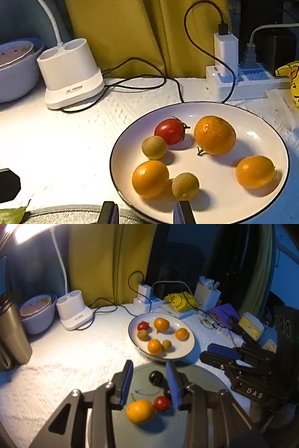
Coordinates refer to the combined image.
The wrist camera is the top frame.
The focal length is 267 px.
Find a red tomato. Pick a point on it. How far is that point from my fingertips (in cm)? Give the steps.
Where the fingertips would meet: pixel (148, 212), depth ≈ 12.9 cm
Red tomato: pixel (169, 131), depth ≈ 28.9 cm
Ahead = object depth − fingertip depth = 28.9 − 12.9 = 16.0 cm
Right of the fingertips ≈ 2.5 cm
Down from the fingertips ≈ -4.5 cm
Straight-line distance = √(ahead² + right² + down²) = √(16.0² + 2.5² + (-4.5)²) = 16.8 cm
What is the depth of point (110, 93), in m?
0.426
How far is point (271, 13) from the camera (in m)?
0.377
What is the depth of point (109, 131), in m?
0.347
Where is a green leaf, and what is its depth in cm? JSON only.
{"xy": [6, 217], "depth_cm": 24.4}
